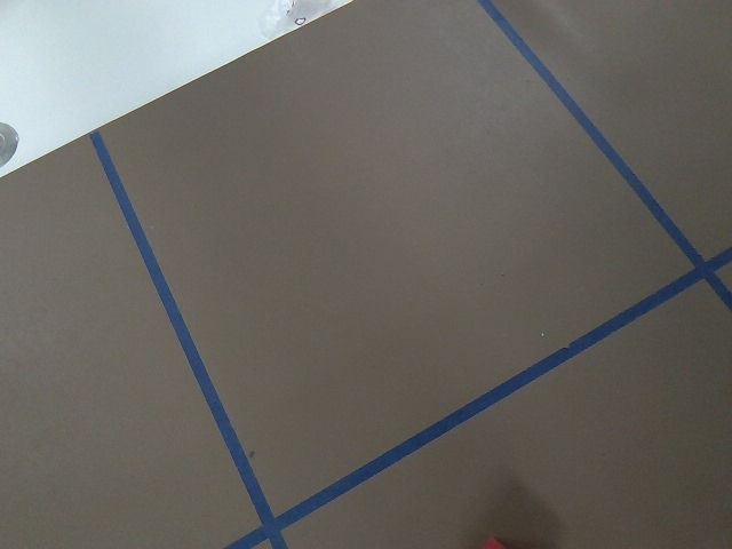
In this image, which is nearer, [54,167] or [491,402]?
[491,402]

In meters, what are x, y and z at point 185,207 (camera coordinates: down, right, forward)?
(-0.064, -0.165, 0.487)

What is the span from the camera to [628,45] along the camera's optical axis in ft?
1.659

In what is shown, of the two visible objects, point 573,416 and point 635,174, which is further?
point 635,174

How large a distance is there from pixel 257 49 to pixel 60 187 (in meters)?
0.233

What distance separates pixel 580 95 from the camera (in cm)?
49.3

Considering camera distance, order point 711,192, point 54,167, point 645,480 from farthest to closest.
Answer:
point 54,167, point 711,192, point 645,480

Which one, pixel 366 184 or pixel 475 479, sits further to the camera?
pixel 366 184

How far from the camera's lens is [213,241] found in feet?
1.560

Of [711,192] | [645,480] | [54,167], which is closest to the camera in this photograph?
[645,480]

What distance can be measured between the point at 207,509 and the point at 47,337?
20.5 cm

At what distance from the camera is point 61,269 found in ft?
1.567

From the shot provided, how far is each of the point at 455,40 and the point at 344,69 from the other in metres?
0.112

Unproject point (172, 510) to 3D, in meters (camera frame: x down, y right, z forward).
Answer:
(0.182, -0.150, 0.411)

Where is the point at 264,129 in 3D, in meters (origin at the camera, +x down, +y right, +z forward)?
(-0.140, -0.096, 0.506)

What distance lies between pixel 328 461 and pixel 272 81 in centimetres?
35.7

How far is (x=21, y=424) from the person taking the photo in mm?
439

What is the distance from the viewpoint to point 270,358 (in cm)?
44.1

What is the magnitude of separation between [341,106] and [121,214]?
22.8 cm

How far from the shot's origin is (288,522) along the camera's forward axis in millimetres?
403

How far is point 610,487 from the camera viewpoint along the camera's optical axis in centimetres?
39.5

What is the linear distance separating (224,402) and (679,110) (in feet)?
1.566

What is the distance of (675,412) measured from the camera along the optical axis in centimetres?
40.8
